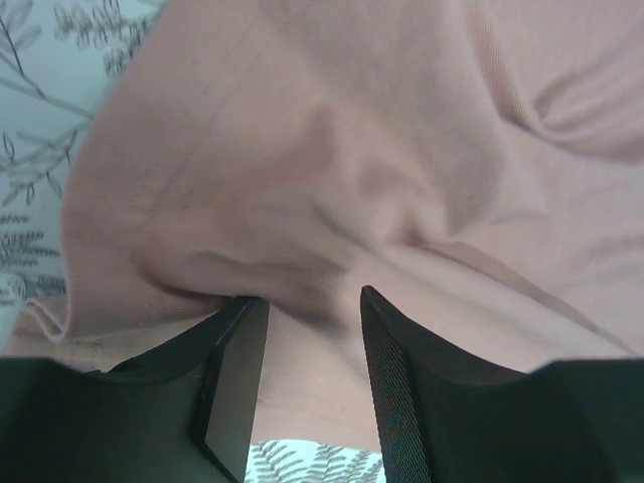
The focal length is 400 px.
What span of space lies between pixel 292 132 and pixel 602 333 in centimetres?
24.6

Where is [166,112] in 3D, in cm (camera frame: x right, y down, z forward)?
(-4.4, -3.9, 11.6)

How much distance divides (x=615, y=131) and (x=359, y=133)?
12.9 cm

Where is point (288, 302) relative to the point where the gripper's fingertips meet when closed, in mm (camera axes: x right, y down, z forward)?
(-9, 6, 13)

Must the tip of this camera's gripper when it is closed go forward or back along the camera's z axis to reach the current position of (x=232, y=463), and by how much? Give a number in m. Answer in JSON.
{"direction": "back", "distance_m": 0.057}

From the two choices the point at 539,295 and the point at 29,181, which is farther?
the point at 539,295

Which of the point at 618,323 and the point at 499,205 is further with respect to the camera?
the point at 618,323

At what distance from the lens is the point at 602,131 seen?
17.9cm

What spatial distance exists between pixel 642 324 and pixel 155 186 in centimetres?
30.6

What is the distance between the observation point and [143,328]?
5.66 inches

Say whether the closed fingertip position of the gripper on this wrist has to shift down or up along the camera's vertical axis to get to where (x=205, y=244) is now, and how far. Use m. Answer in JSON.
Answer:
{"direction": "up", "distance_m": 0.018}

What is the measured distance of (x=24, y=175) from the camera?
0.353ft

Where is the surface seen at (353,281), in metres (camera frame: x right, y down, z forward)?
(0.017, 0.015, 0.170)

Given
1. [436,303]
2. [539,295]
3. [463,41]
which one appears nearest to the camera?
[463,41]

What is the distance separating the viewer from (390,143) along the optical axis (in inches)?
5.89

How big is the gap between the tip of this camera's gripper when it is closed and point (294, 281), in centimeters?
1.3

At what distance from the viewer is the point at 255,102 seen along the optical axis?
12.6 cm

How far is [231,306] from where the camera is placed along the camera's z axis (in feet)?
0.380

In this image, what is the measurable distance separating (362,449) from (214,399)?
16.6 cm

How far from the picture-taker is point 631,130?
7.16 inches

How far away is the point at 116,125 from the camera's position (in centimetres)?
11.2

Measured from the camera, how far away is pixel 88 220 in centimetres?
12.0

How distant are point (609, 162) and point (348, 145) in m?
0.138

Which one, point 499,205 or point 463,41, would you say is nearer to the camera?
point 463,41

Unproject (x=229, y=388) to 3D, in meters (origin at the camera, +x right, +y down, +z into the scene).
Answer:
(-0.019, 0.032, 0.088)

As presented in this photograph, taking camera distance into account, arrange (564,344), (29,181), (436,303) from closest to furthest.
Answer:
(29,181), (436,303), (564,344)

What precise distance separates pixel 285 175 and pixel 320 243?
0.103 feet
